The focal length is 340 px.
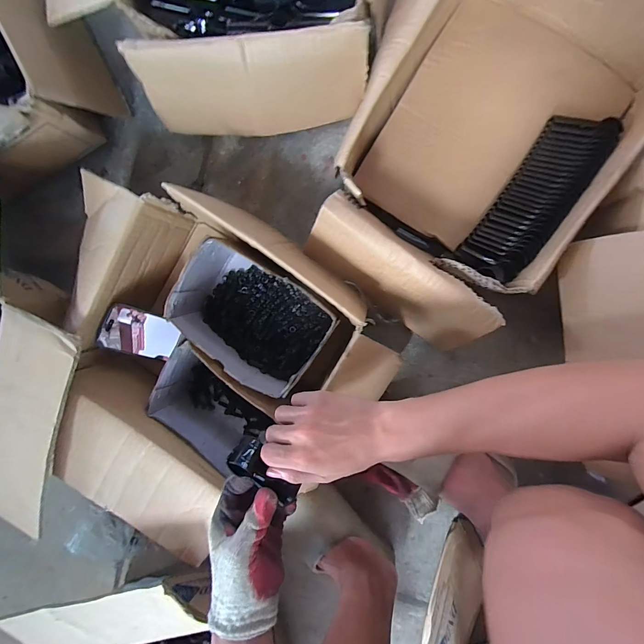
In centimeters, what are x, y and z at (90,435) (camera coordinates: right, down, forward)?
(-31.9, 15.6, 46.7)

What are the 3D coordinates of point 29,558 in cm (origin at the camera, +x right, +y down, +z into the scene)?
(-57.4, 46.5, 66.5)

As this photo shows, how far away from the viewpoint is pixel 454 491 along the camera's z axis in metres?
0.475

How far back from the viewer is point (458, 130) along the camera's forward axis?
1.533 feet

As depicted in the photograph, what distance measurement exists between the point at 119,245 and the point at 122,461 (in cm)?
29.7

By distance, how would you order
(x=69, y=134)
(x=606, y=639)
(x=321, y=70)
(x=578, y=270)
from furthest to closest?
(x=69, y=134), (x=321, y=70), (x=578, y=270), (x=606, y=639)

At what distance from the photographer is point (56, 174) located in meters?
0.568

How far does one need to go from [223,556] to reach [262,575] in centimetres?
4.4

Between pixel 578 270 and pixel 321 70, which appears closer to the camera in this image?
pixel 578 270

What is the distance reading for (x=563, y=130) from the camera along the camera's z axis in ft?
1.422

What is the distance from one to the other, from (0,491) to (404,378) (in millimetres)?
705

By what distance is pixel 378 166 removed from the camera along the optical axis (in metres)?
0.465

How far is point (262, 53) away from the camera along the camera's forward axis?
41.0cm

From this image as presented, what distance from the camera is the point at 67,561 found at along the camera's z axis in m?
0.683

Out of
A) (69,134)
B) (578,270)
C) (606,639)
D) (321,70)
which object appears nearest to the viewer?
(606,639)

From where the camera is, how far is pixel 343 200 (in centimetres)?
40.7

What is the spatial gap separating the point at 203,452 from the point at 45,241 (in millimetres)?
427

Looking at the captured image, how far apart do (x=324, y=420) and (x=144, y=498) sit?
12.88 inches

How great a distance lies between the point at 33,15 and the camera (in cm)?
45.5

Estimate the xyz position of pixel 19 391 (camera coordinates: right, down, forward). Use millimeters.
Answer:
(-427, 98, 477)

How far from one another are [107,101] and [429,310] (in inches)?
22.32

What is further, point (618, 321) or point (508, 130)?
point (508, 130)

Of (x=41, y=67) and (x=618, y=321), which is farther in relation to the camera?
(x=41, y=67)
